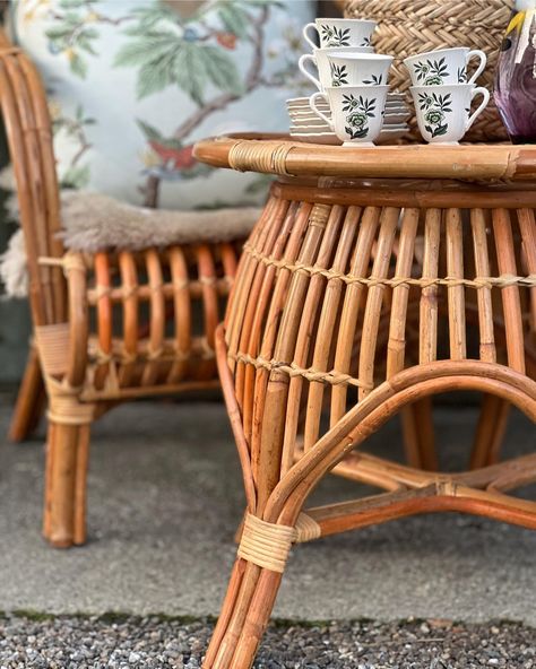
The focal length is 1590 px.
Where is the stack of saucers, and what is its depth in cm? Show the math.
Location: (327, 136)
Opposite edges: (291, 122), (408, 119)
Span in pixels = √((408 − 291)² + (122 − 119)²) = 117 px
Physical span ≈ 14.7 cm
Depth = focal length × physical span / span in pixels = 1590 × 14.7 / 117 = 199.8 cm
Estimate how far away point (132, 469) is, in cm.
272.0
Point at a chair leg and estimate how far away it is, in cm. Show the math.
Location: (66, 484)
Opposite edges: (63, 547), (69, 425)
Span in pixels = √((69 − 63)² + (547 − 425)²) = 122 px
Physical span ≈ 18.2 cm
Depth = focal length × physical span / span in pixels = 1590 × 18.2 / 122 = 237.2 cm
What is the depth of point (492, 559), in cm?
231.0
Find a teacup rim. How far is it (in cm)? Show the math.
Location: (363, 55)
Opposite edges: (328, 54), (394, 57)
Span in pixels = √((394 − 328)² + (57 − 54)²) = 66 px
Physical span ≈ 7.7 cm
Depth = focal length × physical span / span in pixels = 1590 × 7.7 / 66 = 185.5 cm
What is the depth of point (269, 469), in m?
1.927
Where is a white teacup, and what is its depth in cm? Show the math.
Location: (444, 67)
Opposite edges: (409, 70), (486, 61)
Span in pixels = √((486 − 409)² + (70 − 61)²) = 78 px
Physical span ≈ 9.2 cm
Depth = focal length × physical span / span in pixels = 1590 × 9.2 / 78 = 187.5 cm
